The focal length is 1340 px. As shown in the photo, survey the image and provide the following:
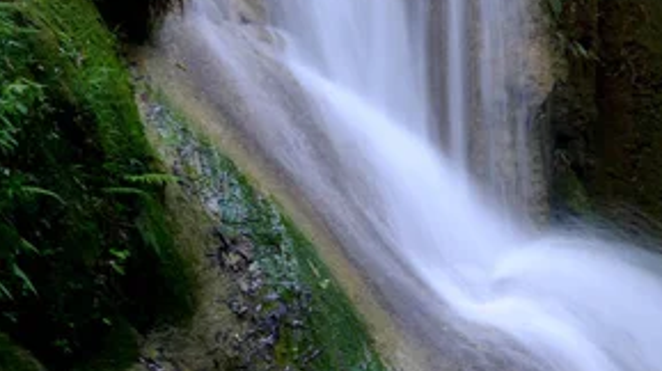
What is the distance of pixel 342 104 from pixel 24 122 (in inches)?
105

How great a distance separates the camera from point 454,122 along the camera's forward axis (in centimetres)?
785

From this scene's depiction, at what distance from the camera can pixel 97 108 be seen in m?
5.08

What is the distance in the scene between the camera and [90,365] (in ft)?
15.3

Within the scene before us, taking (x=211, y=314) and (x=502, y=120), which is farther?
(x=502, y=120)

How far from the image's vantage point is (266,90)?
6.42 metres

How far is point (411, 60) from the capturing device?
7.93 metres

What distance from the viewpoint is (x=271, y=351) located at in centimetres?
518

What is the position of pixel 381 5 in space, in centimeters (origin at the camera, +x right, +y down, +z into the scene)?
(30, -107, 796)

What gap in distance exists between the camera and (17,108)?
166 inches

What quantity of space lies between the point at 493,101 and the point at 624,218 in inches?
47.8

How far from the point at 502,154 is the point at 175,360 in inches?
131

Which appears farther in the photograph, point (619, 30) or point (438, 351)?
point (619, 30)

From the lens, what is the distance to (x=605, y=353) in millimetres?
5950

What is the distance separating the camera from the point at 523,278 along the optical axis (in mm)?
6525

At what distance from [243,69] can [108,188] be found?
5.58 ft

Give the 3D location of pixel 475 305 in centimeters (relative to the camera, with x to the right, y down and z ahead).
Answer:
(65, 54, 600)

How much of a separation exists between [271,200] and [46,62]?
1.22m

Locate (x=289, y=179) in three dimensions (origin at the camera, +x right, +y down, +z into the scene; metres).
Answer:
(-0.18, -0.03, 6.02)

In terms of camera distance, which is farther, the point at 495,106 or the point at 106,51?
the point at 495,106

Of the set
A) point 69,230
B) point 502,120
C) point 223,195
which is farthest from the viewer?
point 502,120

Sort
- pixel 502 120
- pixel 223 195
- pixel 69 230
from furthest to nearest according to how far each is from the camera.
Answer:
pixel 502 120
pixel 223 195
pixel 69 230

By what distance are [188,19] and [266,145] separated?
33.9 inches
